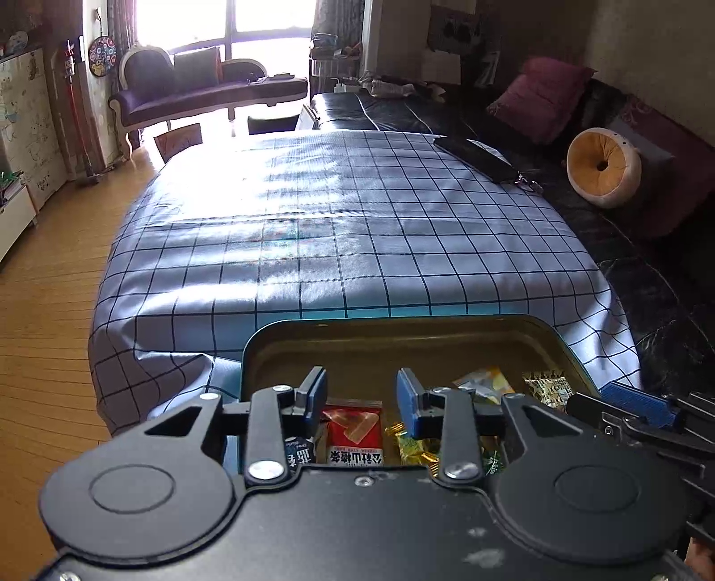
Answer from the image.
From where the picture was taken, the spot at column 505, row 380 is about 10.8 inches away.
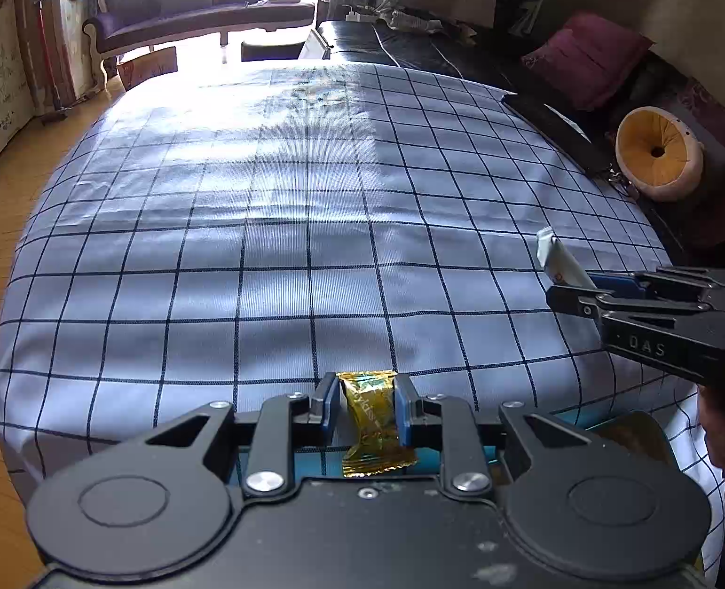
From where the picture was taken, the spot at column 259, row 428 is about 3.1 inches away.
